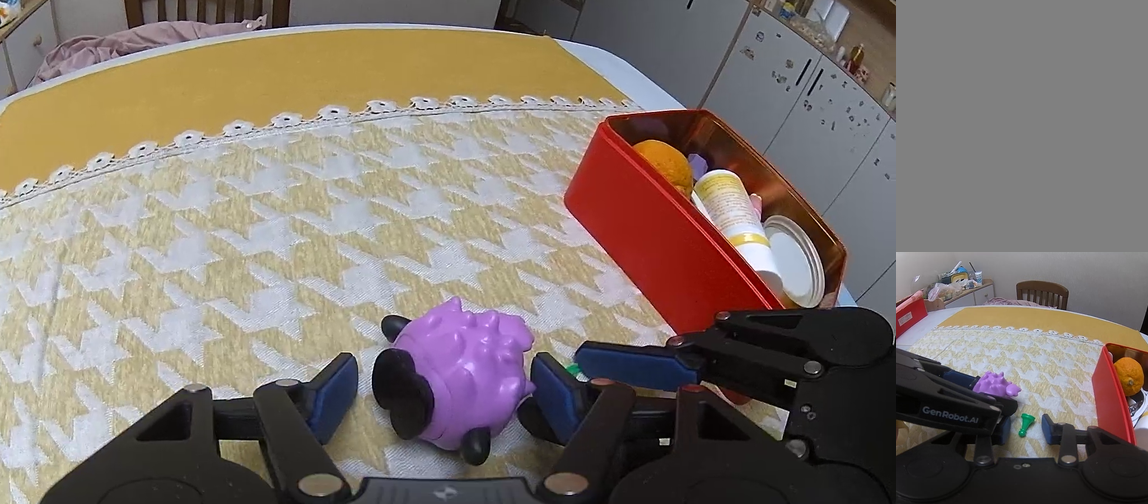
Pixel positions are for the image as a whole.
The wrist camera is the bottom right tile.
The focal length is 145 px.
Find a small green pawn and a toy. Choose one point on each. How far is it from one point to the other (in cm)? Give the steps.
Small green pawn: at (1026, 423), depth: about 16.1 cm
Toy: at (994, 384), depth: about 15.4 cm
Offset in the image plane: about 5.7 cm
Depth offset = 16.1 - 15.4 = 0.7 cm
Total distance = sqrt(offset in the image plane^2 + depth offset^2) = sqrt(5.7^2 + 0.7^2) = 5.7 cm
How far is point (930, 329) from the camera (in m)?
0.394
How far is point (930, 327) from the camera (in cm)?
41.2
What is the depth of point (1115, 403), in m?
0.124
